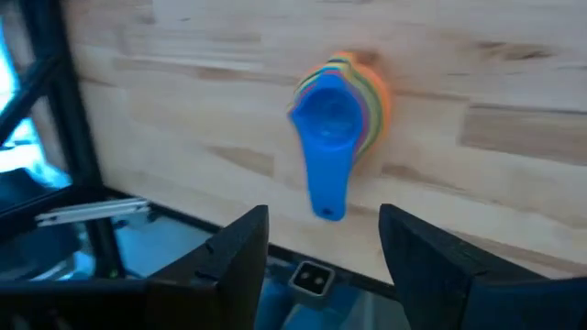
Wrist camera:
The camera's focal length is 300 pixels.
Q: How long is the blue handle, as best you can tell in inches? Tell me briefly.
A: close to 4.0 inches
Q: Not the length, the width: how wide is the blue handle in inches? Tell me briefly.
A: Looks like 1.9 inches.
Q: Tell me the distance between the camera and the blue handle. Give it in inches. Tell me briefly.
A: Approximately 9.6 inches.
